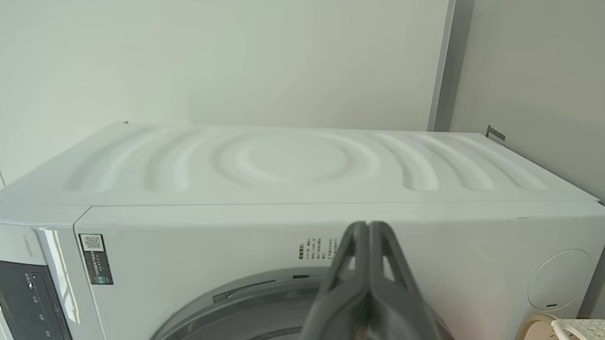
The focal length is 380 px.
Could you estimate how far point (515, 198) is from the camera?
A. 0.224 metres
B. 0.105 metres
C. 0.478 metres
C
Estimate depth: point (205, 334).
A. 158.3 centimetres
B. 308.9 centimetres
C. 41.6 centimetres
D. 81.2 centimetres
C
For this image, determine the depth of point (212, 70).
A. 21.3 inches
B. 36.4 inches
B
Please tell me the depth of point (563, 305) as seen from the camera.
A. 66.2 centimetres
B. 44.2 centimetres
B
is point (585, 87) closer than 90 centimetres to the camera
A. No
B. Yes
B
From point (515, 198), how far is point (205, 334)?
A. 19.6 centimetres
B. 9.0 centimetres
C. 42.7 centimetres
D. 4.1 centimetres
C
